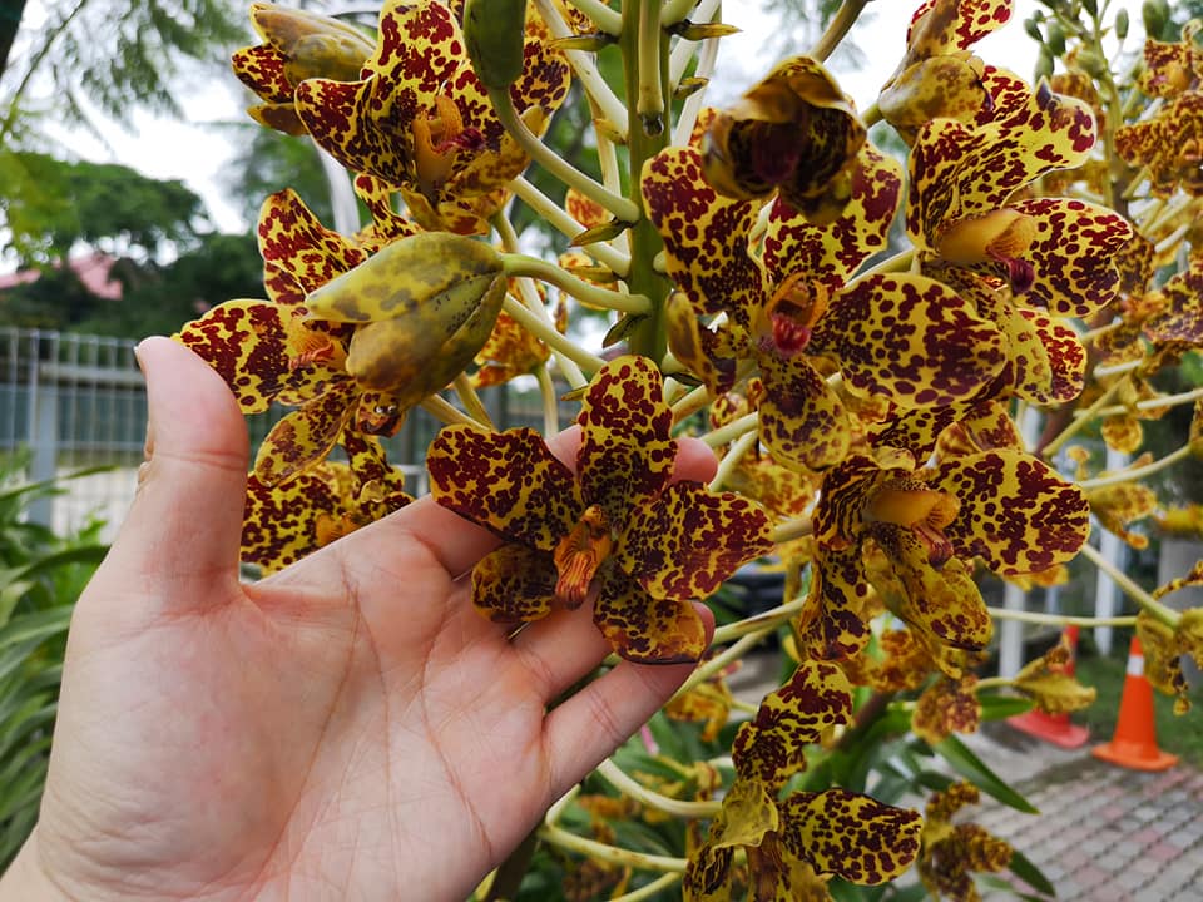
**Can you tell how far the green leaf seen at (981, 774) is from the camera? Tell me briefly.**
Estimated at 94.0 centimeters.

